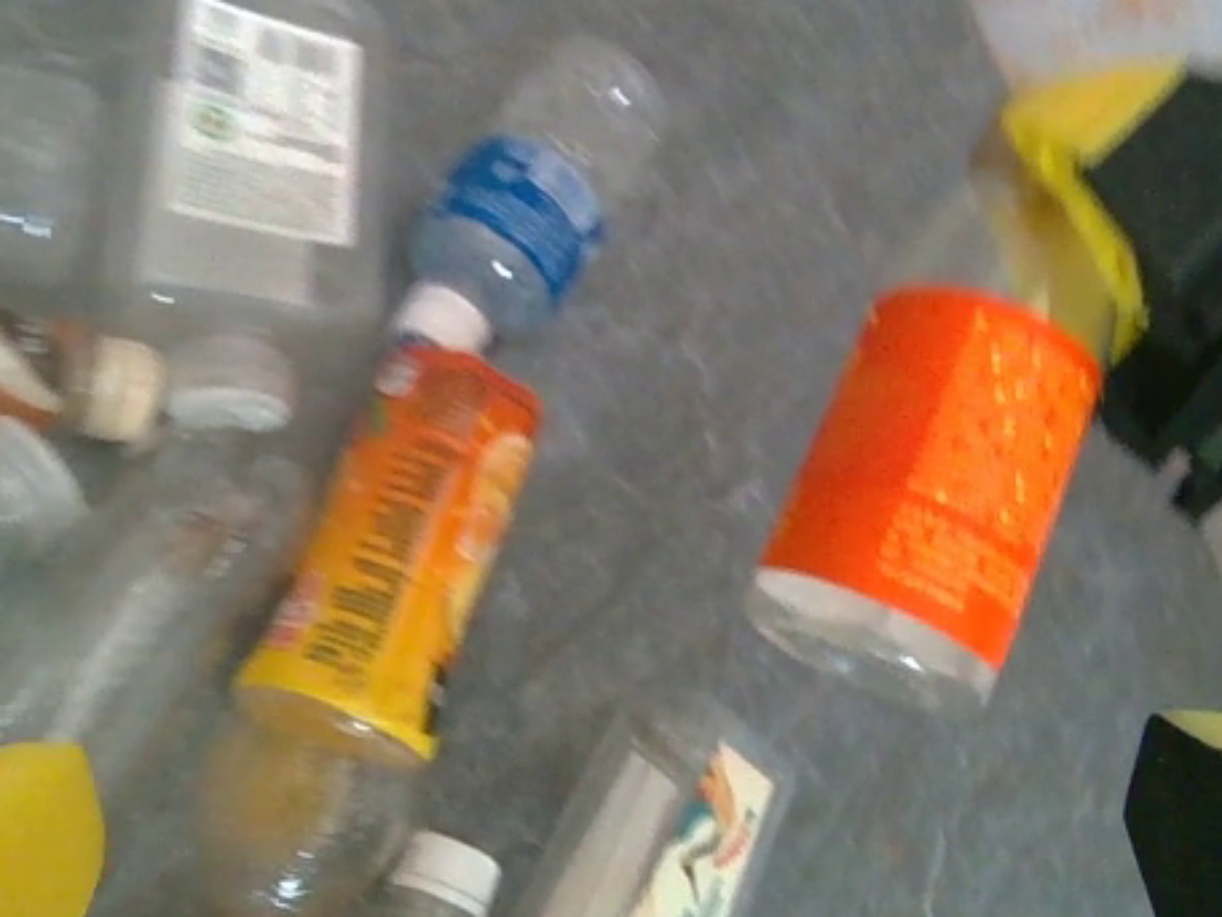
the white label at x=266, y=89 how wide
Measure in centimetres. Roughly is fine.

6

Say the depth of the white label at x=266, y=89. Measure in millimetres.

361

